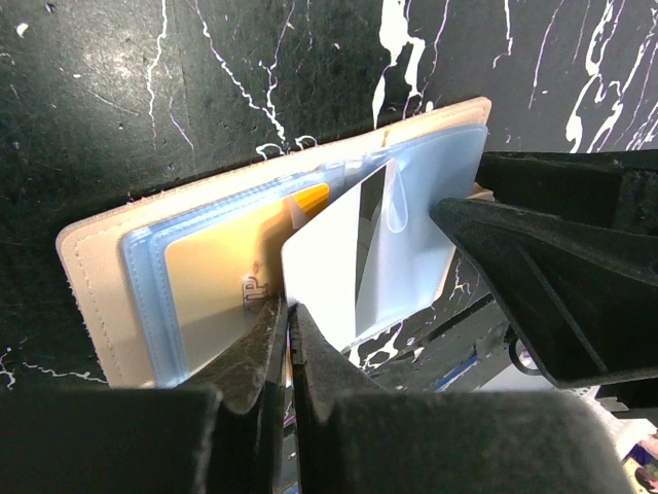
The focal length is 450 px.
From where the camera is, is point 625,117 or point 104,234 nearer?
point 104,234

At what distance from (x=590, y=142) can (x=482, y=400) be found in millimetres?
288

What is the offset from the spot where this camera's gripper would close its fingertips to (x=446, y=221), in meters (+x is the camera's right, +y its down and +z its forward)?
(0.060, -0.029, 0.029)

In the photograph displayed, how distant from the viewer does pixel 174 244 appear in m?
0.113

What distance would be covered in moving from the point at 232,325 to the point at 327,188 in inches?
2.11

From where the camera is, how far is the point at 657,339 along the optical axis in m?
0.137

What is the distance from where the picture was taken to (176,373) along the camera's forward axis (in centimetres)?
13.5

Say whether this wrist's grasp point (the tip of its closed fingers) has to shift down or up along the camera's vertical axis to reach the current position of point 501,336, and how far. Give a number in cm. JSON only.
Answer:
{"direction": "down", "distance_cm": 5.4}

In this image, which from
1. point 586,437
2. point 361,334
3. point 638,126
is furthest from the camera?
point 638,126

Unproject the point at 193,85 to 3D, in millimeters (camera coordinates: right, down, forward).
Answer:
(-31, -37, 100)

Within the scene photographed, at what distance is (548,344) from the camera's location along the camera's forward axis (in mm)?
168

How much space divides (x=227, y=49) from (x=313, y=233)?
2.41 inches

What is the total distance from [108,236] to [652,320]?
154 mm

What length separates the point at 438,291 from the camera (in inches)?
9.01

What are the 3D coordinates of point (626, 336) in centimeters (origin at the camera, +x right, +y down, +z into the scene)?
(9.4, 2.8, 14.7)

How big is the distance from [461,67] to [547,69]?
0.063 meters

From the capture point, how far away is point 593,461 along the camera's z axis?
0.031m

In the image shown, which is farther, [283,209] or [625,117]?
[625,117]

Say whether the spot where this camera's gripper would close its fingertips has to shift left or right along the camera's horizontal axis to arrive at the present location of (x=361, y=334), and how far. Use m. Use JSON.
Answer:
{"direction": "right", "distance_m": 0.029}

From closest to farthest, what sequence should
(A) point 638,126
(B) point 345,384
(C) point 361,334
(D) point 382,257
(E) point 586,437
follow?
(E) point 586,437 → (B) point 345,384 → (D) point 382,257 → (C) point 361,334 → (A) point 638,126

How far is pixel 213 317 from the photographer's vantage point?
134 mm

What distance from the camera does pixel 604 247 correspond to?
133 millimetres

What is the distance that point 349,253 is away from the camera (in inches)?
6.39

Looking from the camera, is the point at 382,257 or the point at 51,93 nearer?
the point at 51,93

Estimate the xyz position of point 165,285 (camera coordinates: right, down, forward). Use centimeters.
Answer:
(-4.4, 1.0, 11.7)

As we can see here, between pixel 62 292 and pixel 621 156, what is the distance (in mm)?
183

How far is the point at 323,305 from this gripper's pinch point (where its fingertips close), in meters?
0.022
